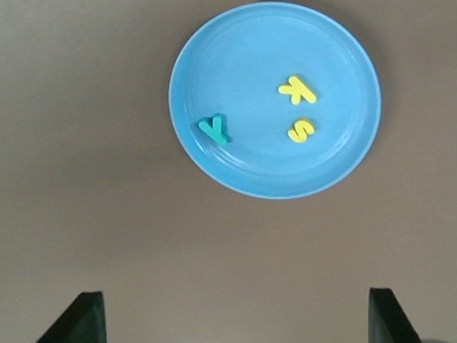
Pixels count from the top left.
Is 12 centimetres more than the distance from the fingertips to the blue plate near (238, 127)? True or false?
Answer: false
